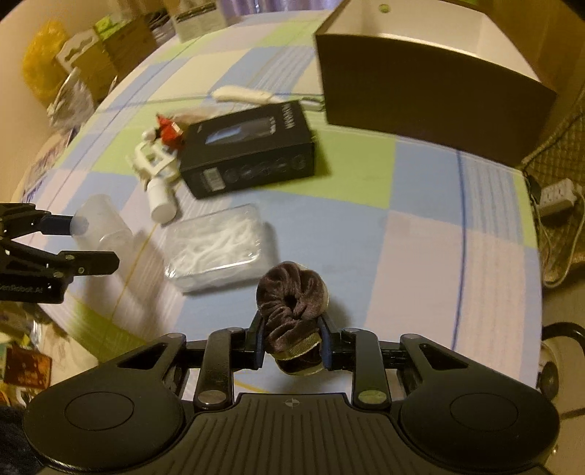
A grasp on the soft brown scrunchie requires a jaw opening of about 3.2 cm.
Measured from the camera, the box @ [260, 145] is 23.2 cm away.
